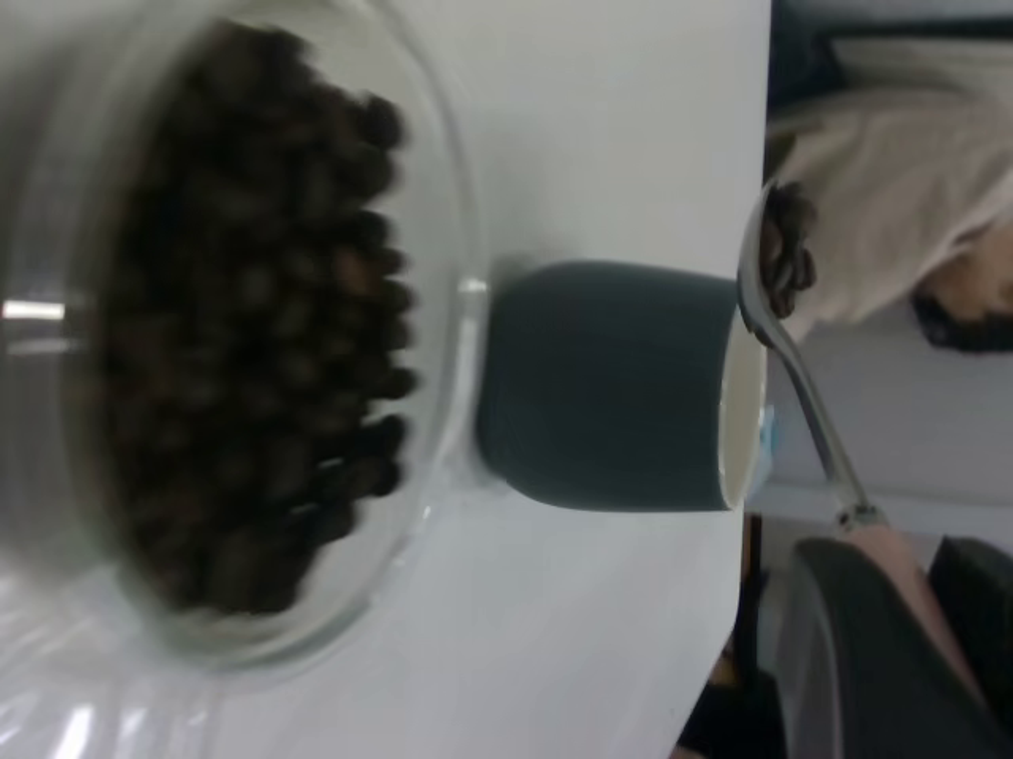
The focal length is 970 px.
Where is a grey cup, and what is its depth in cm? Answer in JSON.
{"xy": [610, 386], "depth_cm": 32.1}
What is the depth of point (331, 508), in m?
0.141
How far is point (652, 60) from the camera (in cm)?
53.1
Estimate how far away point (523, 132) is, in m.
0.380
